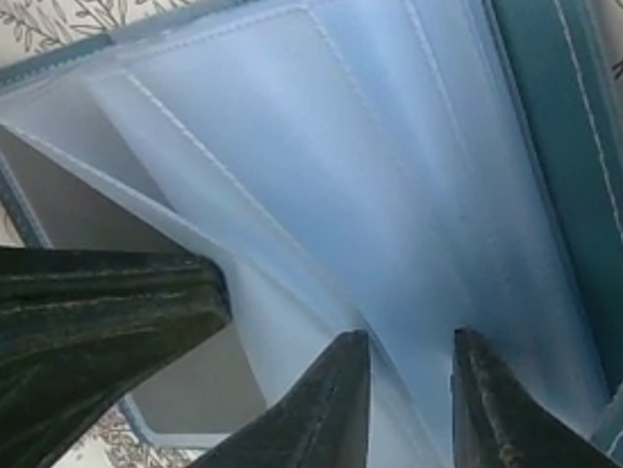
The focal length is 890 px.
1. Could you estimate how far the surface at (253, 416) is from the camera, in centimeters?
About 20.5 centimeters
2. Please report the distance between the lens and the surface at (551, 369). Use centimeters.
About 13.5 centimeters
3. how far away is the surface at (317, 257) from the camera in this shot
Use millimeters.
About 157 millimeters
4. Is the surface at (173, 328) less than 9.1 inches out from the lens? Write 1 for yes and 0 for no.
1
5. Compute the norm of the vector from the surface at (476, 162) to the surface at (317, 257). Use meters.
About 0.041 meters
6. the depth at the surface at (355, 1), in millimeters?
About 127 millimeters
